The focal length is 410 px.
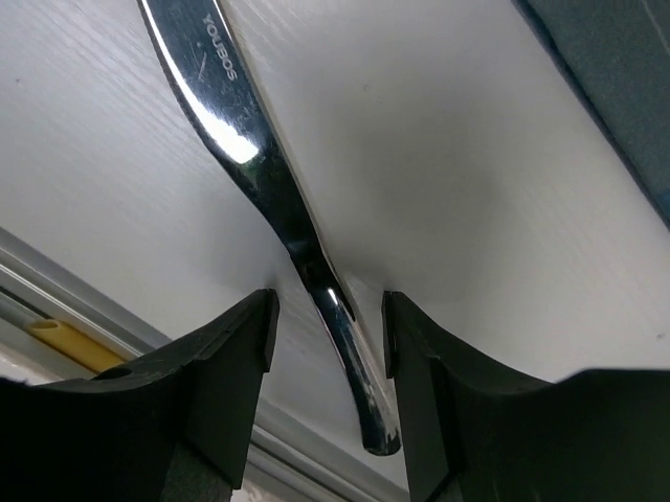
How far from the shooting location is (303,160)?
0.412 feet

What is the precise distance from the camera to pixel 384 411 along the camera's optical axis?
176 mm

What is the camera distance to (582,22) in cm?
10.4

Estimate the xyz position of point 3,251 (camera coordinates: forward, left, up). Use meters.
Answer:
(0.146, 0.122, -0.001)

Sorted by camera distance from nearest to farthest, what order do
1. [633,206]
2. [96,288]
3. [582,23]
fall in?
[582,23] < [633,206] < [96,288]

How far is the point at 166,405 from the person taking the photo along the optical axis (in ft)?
0.21

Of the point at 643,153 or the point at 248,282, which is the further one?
the point at 248,282

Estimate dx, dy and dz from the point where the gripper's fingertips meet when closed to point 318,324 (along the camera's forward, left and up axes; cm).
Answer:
(0.7, 0.4, -1.0)

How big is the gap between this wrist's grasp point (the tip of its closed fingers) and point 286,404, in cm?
6.0

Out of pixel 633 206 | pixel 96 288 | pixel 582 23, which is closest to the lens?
pixel 582 23

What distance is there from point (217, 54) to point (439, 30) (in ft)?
0.20

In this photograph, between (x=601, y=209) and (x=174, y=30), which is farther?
(x=601, y=209)

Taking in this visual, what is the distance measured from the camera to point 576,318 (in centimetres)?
15.0

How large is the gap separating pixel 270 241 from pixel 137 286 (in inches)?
2.17

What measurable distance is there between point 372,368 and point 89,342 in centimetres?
11.8

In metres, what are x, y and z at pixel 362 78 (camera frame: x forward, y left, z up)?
(0.114, -0.005, 0.047)

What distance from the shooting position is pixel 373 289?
0.15 metres

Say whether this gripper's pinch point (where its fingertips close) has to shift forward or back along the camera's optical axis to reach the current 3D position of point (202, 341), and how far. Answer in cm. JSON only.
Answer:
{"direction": "back", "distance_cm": 5.3}

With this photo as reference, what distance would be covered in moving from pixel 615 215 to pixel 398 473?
0.15m

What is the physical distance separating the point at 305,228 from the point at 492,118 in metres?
0.07

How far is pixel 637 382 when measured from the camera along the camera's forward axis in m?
0.03

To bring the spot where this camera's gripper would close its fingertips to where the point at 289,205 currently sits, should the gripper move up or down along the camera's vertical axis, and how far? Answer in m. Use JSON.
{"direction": "up", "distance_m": 0.033}

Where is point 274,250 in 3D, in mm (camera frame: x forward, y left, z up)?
(141, 24, -1)

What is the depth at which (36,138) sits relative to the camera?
0.12 metres

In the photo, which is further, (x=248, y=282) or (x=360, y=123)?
(x=248, y=282)

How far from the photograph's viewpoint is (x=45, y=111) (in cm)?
12.1

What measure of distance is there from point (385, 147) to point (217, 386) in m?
0.08
